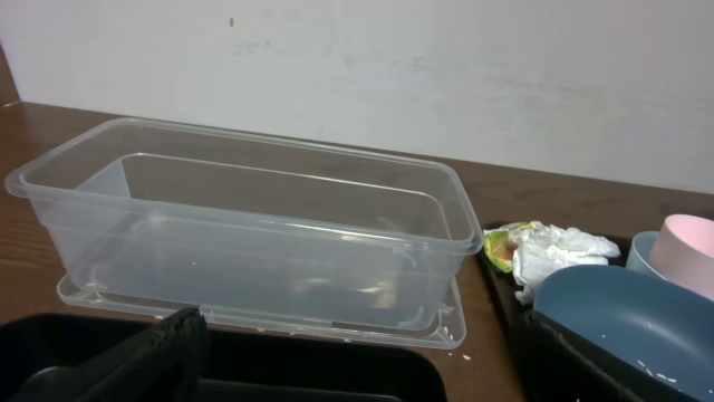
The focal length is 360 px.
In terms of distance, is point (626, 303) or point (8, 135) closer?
point (626, 303)

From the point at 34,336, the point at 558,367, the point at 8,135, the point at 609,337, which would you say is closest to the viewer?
the point at 558,367

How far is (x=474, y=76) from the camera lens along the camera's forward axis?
55.6 centimetres

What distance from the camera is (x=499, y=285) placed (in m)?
0.347

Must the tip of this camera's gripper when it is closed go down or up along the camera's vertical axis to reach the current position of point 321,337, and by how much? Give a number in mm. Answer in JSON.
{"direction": "down", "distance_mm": 71}

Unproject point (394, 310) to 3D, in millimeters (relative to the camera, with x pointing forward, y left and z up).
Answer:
(287, -27, -86)

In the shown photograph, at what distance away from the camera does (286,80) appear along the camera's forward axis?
1.834 feet

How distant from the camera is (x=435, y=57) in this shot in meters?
0.540

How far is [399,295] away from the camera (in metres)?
0.275

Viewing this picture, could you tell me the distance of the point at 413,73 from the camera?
0.553m

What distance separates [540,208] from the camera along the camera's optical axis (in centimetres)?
51.7

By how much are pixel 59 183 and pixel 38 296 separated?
95 mm

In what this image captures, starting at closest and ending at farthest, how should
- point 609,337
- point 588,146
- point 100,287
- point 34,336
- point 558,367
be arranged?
1. point 558,367
2. point 34,336
3. point 100,287
4. point 609,337
5. point 588,146

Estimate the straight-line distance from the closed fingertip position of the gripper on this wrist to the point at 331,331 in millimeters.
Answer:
203

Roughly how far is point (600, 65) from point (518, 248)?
0.377m

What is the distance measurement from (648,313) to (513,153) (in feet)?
1.163

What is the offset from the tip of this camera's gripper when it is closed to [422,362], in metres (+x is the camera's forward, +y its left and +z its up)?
(0.135, -0.041, -0.068)

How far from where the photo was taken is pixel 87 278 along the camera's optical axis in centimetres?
28.0

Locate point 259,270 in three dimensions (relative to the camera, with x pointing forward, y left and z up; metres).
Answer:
(0.263, 0.073, -0.050)

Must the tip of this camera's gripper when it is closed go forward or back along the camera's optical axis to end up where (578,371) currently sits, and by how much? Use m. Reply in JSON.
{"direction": "back", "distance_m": 0.025}

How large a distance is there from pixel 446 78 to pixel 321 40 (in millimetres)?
197

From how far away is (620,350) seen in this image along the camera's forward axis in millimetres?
304

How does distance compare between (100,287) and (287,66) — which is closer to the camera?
(100,287)

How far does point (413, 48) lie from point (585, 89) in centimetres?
28.3

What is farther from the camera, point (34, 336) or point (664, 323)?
point (664, 323)

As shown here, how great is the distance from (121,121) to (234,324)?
21.2cm

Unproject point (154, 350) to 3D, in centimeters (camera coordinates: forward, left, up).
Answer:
(7.1, 4.1, -2.9)
